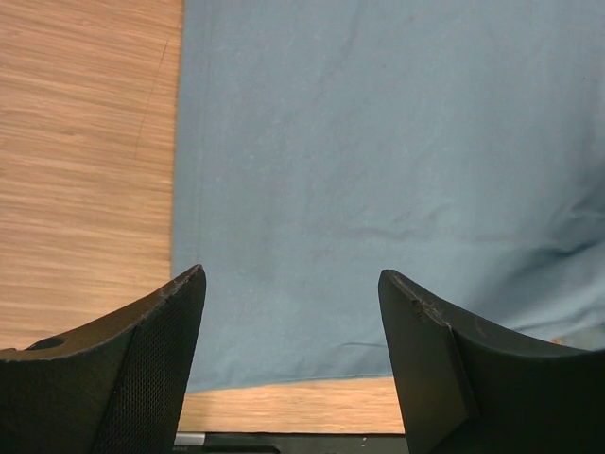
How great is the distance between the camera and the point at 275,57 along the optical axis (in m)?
0.329

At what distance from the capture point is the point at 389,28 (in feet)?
1.156

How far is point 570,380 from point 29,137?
36.0 cm

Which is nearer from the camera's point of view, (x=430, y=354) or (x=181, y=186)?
(x=430, y=354)

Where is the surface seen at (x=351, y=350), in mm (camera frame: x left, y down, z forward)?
(-46, 117, 358)

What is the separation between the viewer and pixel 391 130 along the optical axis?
357 mm

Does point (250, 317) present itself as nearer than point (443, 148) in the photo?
Yes

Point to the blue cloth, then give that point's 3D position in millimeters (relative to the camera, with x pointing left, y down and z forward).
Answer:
(378,142), at (-72, -83, 354)

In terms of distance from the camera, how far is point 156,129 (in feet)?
1.018

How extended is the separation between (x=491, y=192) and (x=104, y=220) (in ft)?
1.214

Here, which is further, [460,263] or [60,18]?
[460,263]

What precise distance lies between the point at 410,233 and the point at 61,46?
341mm

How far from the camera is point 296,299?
0.344m

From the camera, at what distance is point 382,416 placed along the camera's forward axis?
36.9cm

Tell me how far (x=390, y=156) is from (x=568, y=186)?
217mm

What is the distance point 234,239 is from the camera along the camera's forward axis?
32.8 cm

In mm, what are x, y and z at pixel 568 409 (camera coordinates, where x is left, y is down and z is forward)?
(-37, 25, 52)

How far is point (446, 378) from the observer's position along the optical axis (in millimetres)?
84
